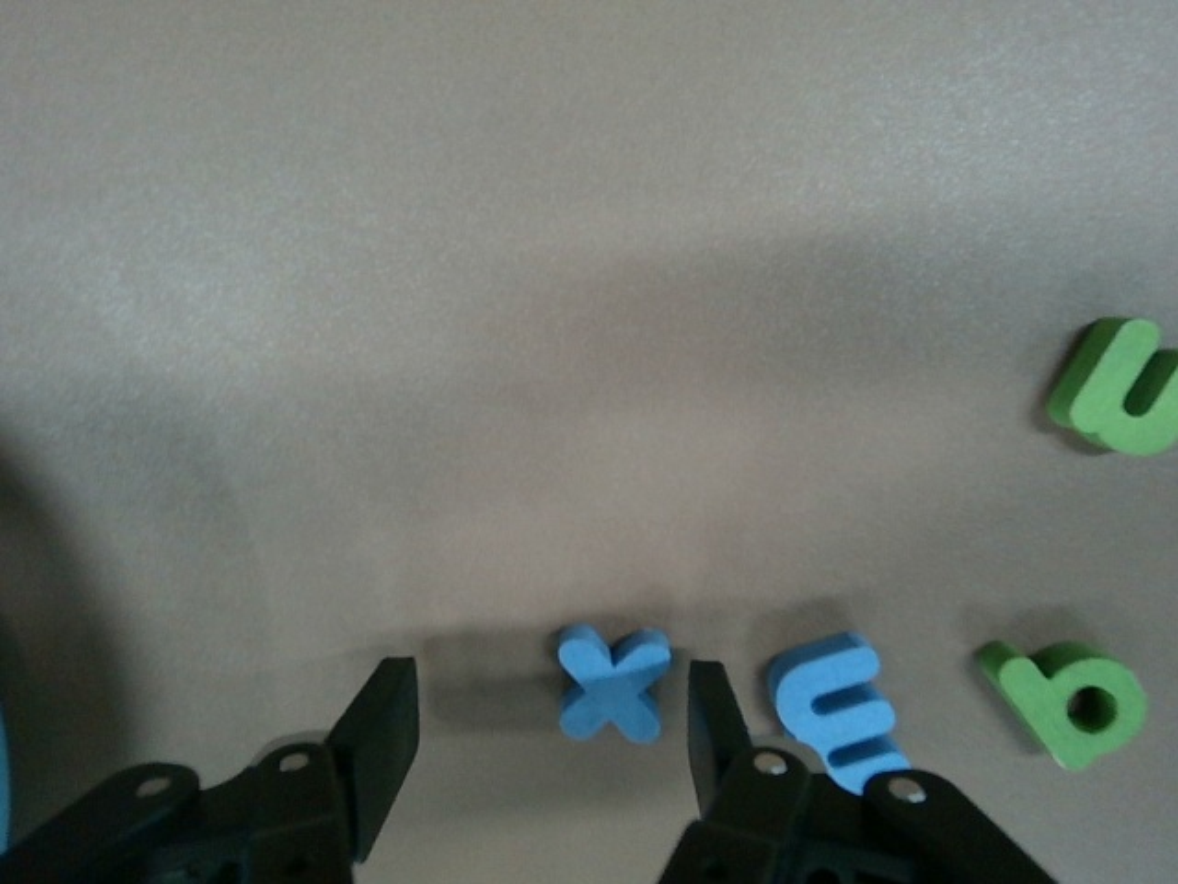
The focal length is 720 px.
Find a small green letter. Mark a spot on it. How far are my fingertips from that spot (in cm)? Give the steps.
Where the fingertips would meet: pixel (550, 719), depth ≈ 16.4 cm
Small green letter: pixel (1077, 698), depth ≈ 16.1 cm
Forward = object depth - fingertip depth = 16.1 - 16.4 = -0.3 cm
Right of the fingertips ≈ 12.0 cm
Down from the fingertips ≈ -0.6 cm
Distance = sqrt(forward^2 + right^2 + down^2) = sqrt((-0.3)^2 + 12.0^2 + (-0.6)^2) = 12.0 cm
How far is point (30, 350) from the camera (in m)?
0.148
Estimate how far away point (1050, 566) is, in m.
0.155
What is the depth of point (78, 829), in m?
0.096
